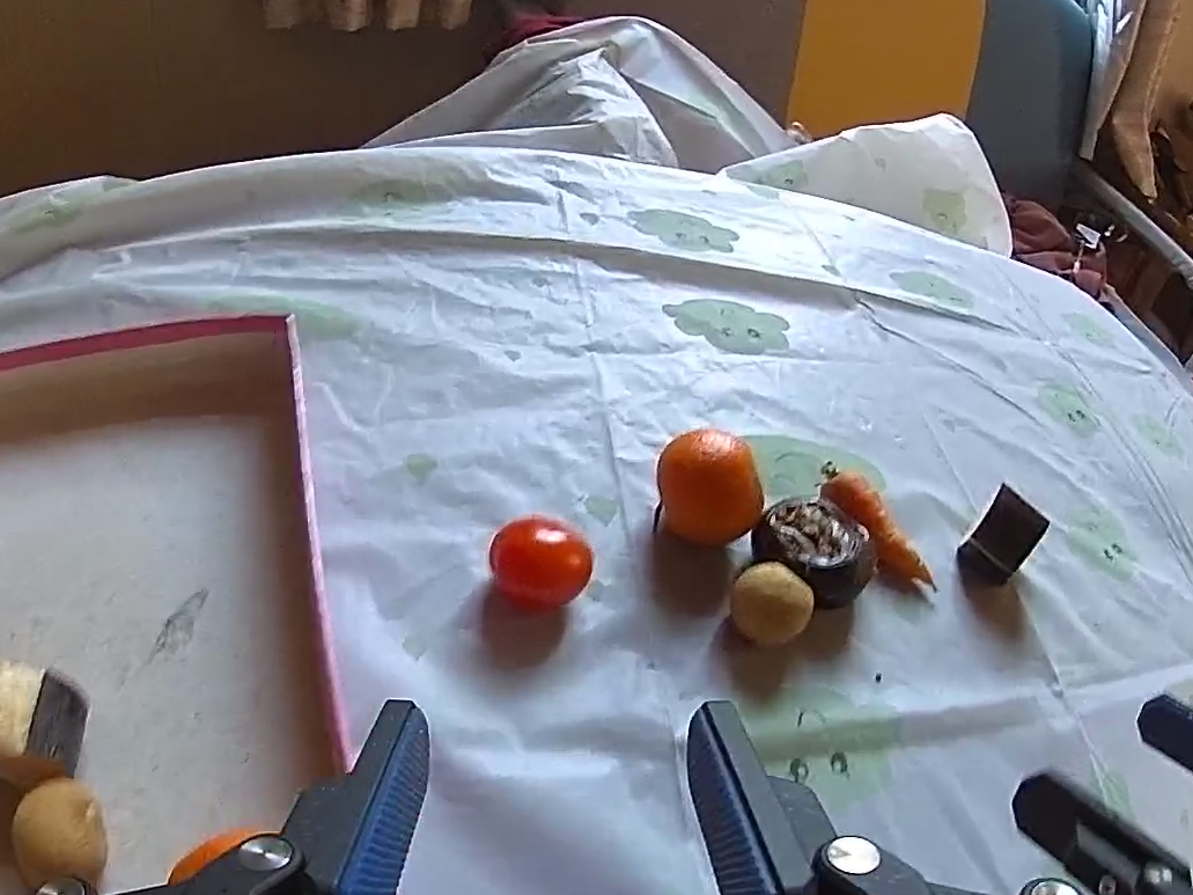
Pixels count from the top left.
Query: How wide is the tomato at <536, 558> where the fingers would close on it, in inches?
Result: roughly 1.2 inches
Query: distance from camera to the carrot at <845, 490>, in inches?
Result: roughly 9.7 inches
